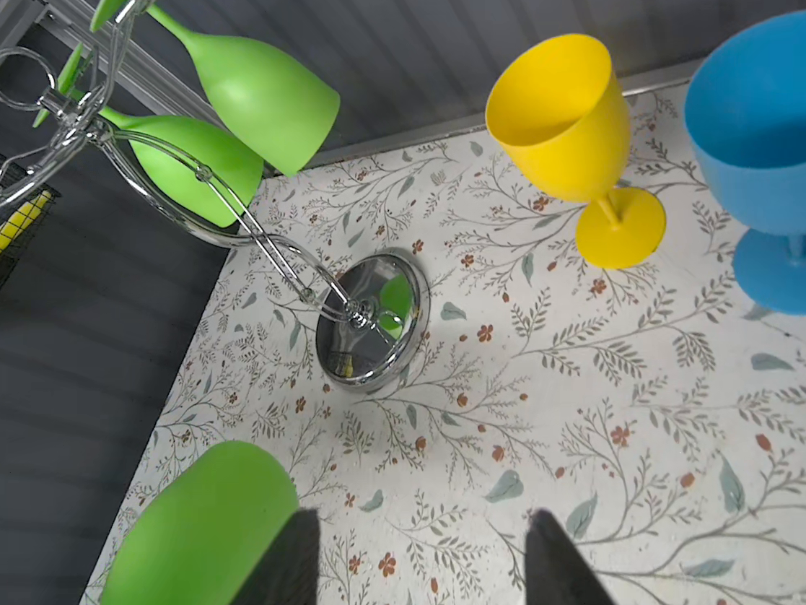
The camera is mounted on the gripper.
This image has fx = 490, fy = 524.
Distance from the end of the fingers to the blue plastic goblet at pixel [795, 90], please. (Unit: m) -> 0.288 m
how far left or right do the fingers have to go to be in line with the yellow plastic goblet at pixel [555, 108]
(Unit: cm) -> right 10.3 cm
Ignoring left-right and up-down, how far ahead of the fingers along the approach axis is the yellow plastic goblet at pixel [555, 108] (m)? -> 0.303 m
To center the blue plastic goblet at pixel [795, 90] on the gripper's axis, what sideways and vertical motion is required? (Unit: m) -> right 0.201 m and up 0.046 m
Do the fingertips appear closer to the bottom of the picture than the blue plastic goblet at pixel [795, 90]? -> yes
